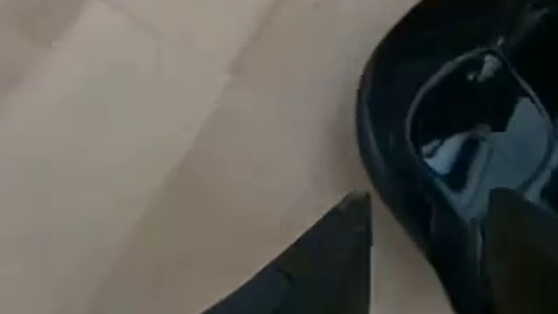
**Question:** Tell me: point (494, 8) or point (553, 245), which is nearer the camera?
**Answer:** point (553, 245)

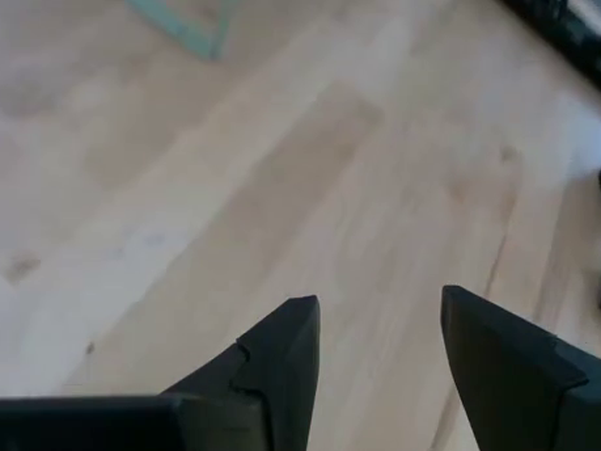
**Question:** Tell me: point (105, 58) or point (520, 269), which is nearer the camera?
**Answer:** point (105, 58)

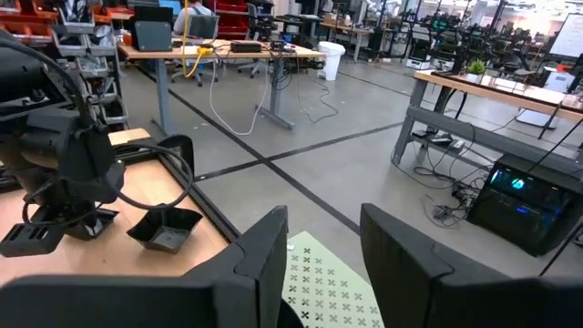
**Question:** Tell me: point (273, 298) or point (230, 192), which is nearer the camera?
**Answer:** point (273, 298)

